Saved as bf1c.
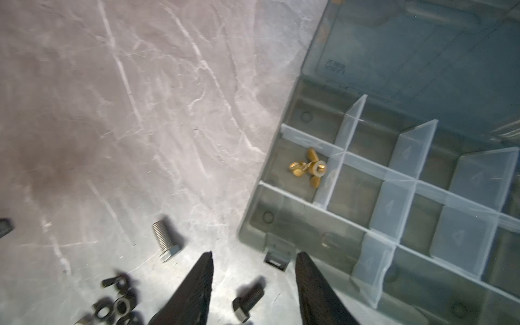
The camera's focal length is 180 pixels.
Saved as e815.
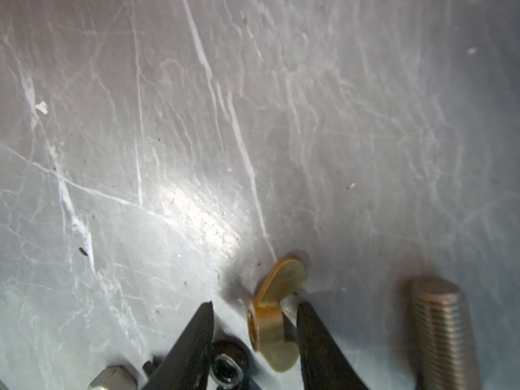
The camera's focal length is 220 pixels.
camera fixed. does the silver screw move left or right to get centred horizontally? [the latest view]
Left.

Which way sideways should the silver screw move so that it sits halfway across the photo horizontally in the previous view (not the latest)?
Right.

